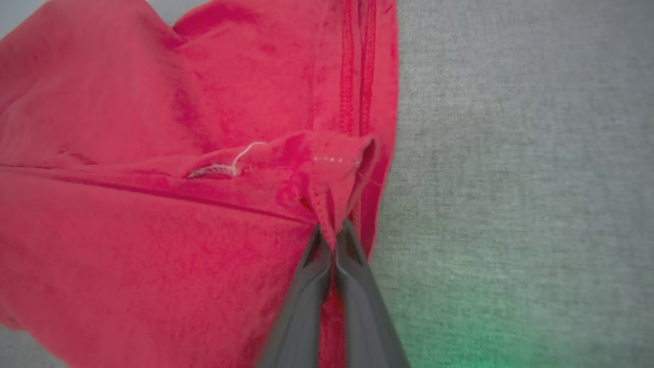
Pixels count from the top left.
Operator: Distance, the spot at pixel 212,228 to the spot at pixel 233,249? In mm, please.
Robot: Just about 14 mm.
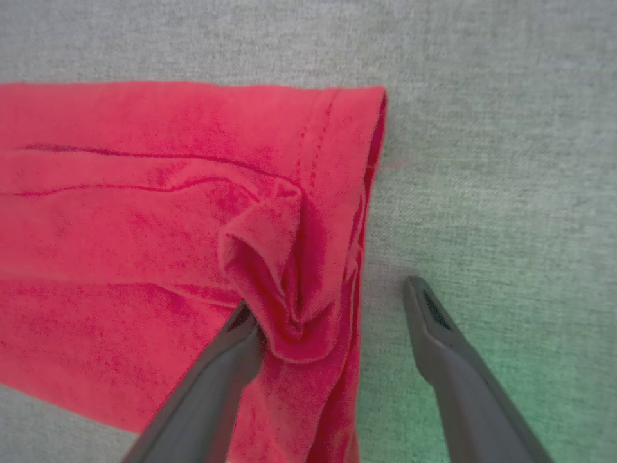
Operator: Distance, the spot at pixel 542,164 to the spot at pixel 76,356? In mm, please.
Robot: Just about 175 mm.
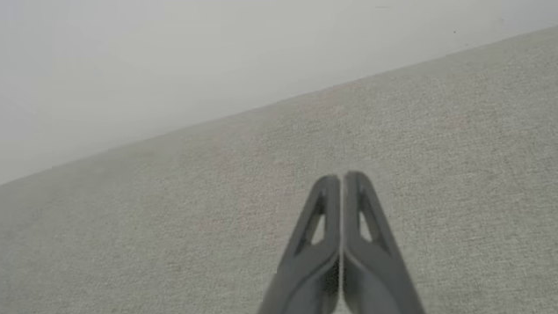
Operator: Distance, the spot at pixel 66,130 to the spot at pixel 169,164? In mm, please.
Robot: Just about 366 mm.
